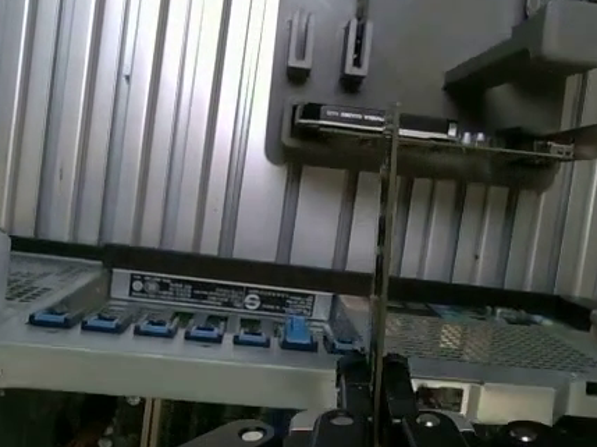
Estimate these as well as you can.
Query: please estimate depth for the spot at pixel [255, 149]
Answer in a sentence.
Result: It's roughly 36.8 cm from the lens.
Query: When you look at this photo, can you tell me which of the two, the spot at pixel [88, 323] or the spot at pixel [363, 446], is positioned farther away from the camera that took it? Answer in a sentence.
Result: The spot at pixel [88, 323] is further.
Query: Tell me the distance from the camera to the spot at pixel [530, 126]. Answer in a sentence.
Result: The camera is 37.4 cm from the spot at pixel [530, 126].
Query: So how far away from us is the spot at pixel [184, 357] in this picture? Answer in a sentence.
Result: That's 20.9 cm.
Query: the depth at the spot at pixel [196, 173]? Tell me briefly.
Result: Around 36.6 cm.
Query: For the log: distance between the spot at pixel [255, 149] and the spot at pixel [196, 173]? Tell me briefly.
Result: 4.2 cm
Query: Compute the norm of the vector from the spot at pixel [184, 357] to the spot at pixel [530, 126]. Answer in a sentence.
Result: The distance is about 28.9 cm.
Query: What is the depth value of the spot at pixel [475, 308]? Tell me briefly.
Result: Somewhere near 37.0 cm.
